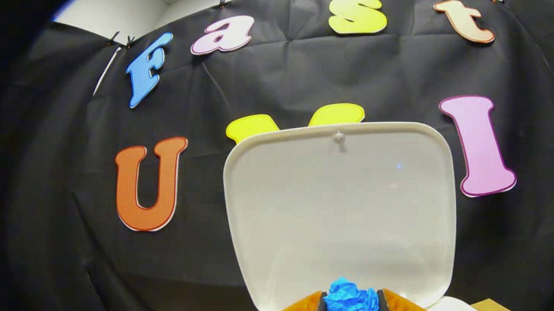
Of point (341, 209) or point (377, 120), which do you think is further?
point (377, 120)

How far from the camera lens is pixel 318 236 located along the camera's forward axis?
16.3cm

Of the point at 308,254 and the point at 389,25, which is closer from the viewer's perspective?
the point at 308,254

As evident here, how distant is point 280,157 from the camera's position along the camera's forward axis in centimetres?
17.2

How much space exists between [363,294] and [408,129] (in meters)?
0.132

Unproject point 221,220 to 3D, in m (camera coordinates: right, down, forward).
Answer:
(-0.128, 0.154, 0.510)

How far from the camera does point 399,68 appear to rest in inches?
21.17

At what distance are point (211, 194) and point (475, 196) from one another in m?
0.595

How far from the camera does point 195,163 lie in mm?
574

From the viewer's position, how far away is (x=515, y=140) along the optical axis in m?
0.384

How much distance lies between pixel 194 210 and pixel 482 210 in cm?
67.4

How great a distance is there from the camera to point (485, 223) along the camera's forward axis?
14.82 inches

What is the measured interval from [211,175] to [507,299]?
0.898 meters

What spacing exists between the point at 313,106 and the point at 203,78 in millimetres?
346

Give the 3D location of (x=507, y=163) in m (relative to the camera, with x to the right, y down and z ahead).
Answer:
(0.533, -0.004, 0.376)

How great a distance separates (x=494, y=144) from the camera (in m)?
0.381

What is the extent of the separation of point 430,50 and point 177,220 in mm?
830

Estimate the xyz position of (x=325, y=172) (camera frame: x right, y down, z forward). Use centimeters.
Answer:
(3.4, 1.4, 16.5)

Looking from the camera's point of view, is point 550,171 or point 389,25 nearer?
point 550,171

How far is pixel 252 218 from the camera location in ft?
0.572

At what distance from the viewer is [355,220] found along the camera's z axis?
158 millimetres
